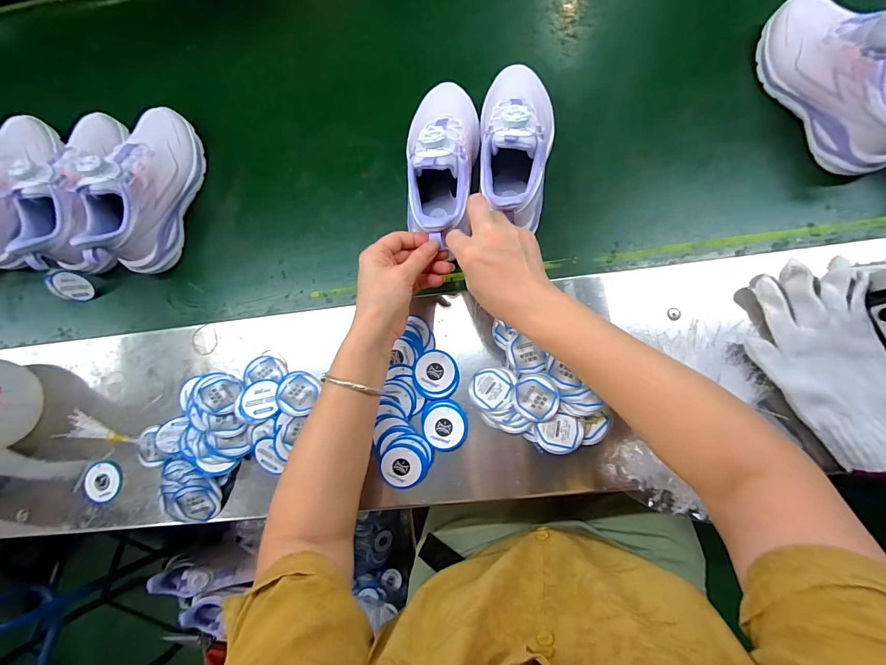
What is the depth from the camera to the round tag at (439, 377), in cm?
43.8
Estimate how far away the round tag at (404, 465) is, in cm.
42.5
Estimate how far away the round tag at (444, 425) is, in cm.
42.9
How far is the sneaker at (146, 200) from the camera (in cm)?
49.4
